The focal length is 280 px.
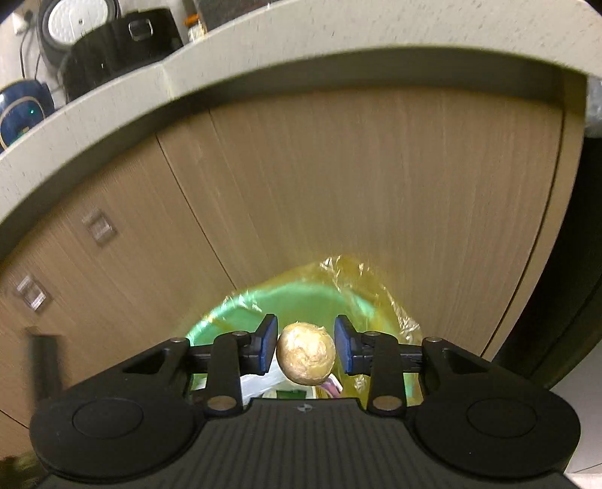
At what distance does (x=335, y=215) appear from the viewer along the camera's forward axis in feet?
1.011

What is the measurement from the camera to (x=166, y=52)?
40.3cm

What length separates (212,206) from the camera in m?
0.379

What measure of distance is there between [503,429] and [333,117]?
0.784ft

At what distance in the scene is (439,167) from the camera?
7.95 inches

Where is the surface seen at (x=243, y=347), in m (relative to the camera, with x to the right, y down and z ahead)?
(-0.021, 0.033, 0.092)

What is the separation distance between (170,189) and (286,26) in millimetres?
241

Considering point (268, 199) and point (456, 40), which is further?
point (268, 199)

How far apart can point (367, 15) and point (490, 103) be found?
10.1 cm

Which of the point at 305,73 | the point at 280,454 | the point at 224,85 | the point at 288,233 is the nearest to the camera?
the point at 280,454

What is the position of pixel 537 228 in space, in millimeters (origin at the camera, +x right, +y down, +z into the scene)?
(196, -20, 177)

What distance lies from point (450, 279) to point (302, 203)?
187 millimetres

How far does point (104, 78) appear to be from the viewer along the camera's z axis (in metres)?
0.341

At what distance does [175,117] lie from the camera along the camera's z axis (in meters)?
0.294

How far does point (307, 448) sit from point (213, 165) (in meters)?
0.357

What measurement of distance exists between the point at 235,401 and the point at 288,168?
268 mm

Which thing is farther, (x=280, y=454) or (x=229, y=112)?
(x=229, y=112)

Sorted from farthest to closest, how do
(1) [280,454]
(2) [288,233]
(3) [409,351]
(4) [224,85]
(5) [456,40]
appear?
(2) [288,233] > (4) [224,85] > (5) [456,40] > (3) [409,351] > (1) [280,454]

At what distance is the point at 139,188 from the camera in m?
0.287

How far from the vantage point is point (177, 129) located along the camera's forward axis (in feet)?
0.993

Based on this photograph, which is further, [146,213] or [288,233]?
[288,233]

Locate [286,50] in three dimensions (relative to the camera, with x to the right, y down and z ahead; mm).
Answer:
(-14, -157, 180)

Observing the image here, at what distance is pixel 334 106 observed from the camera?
0.213 m
